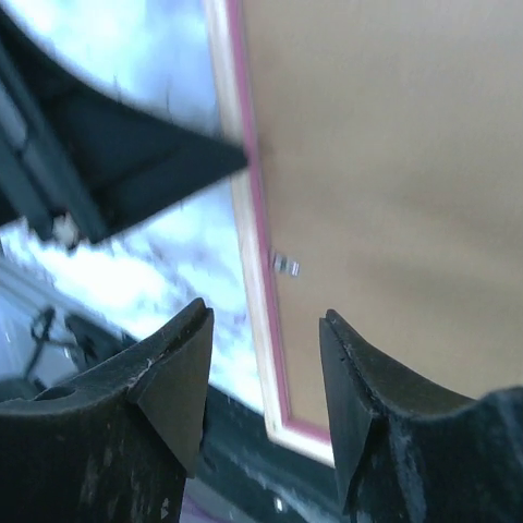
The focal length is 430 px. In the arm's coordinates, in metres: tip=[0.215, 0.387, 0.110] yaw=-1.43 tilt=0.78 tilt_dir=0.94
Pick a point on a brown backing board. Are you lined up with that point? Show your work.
Brown backing board: at (444, 138)
Spot straight below the gripper: (371, 252)
Gap right in the picture ≈ 0.028 m
Gap up in the picture ≈ 0.056 m
Picture right, in the arm's axes = (cos(yaw), sin(yaw)) = (cos(-1.43), sin(-1.43)) = (0.140, -0.990)
Picture up, in the arm's axes = (-sin(yaw), cos(yaw)) = (0.990, 0.140)
Move = gap right × picture right + gap up × picture up = 0.028 × (0.140, -0.990) + 0.056 × (0.990, 0.140) = (0.059, -0.020) m
Goal = tip + move = (0.215, 0.387) + (0.059, -0.020) = (0.274, 0.367) m
Length of the move = √(0.059² + (-0.020)²) = 0.062 m
Lined up (within 0.02 m)? 0.062 ≥ 0.02, so no
